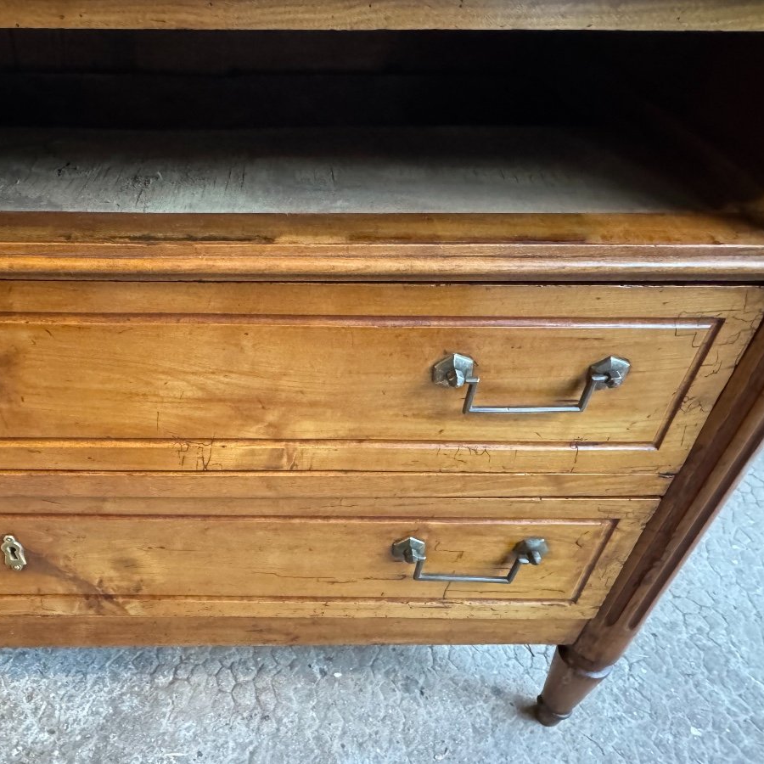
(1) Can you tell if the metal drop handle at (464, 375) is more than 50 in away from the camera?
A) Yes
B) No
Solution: B
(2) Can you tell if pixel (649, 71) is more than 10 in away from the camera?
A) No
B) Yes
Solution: B
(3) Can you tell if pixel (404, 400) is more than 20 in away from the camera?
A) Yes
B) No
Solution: A
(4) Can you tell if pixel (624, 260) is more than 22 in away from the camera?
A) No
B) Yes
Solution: B
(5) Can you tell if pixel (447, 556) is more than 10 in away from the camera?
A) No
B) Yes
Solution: B
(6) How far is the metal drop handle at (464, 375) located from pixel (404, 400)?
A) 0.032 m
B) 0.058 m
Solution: B
